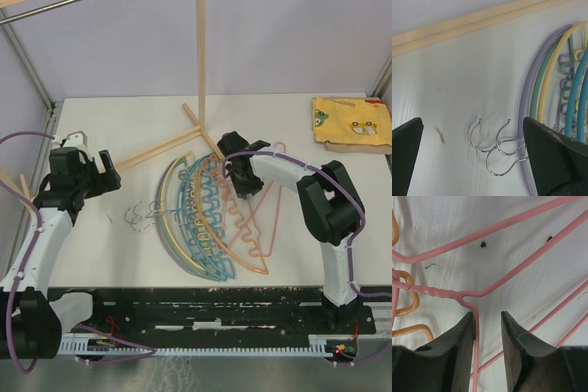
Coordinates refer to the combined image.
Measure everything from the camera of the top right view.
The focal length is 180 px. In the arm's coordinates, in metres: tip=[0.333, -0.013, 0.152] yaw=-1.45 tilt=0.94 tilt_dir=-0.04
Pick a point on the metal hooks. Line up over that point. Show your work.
Metal hooks: at (497, 145)
Going straight down, the gripper lands at: (454, 113)
Offset right in the picture ~ 0.074 m
Offset up in the picture ~ -0.056 m
Picture right, in the arm's axes = (cos(yaw), sin(yaw)) = (cos(-1.45), sin(-1.45)) = (0.121, -0.993)
Picture up, in the arm's axes = (-sin(yaw), cos(yaw)) = (0.993, 0.121)
Move = offset right * picture right + offset up * picture up = 0.074 * (0.121, -0.993) + (-0.056) * (0.993, 0.121) = (-0.047, -0.080) m
Target = tip + move = (0.333, -0.013) + (-0.047, -0.080) = (0.286, -0.093) m
Distance to move = sqrt((-0.047)**2 + (-0.080)**2) = 0.093 m
Lined up before the move (within 0.02 m)? 0.093 >= 0.02, so no
